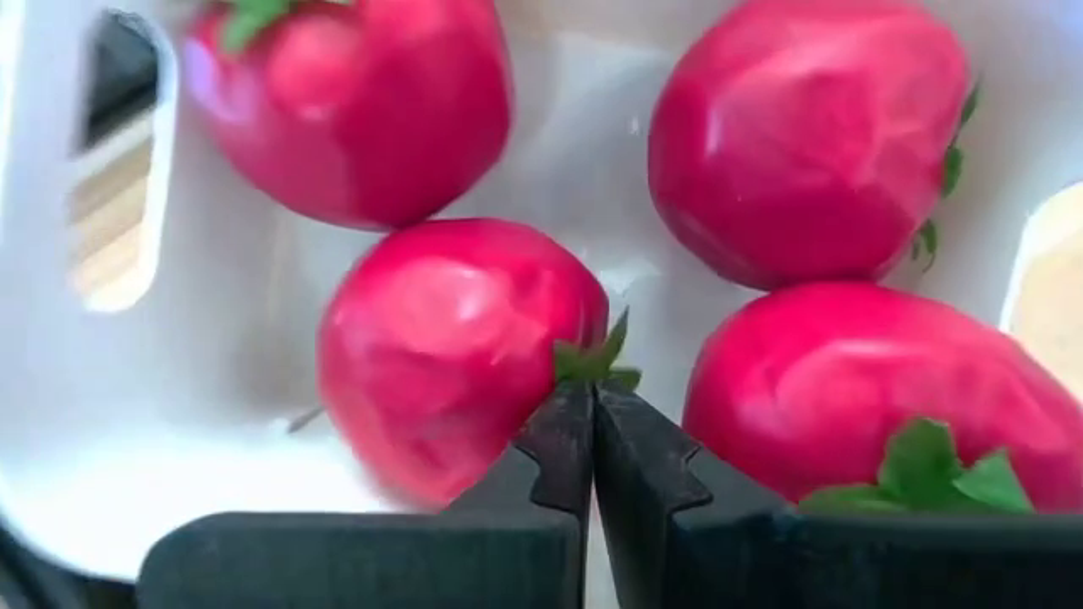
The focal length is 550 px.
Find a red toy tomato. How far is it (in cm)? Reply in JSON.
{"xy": [356, 109], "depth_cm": 10.7}
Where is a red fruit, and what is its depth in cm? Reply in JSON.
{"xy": [809, 109], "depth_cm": 9.4}
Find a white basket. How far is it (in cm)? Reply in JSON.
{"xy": [153, 389], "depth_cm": 12.8}
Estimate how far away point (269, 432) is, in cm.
15.2
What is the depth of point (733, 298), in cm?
16.1
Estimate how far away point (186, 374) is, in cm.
13.6
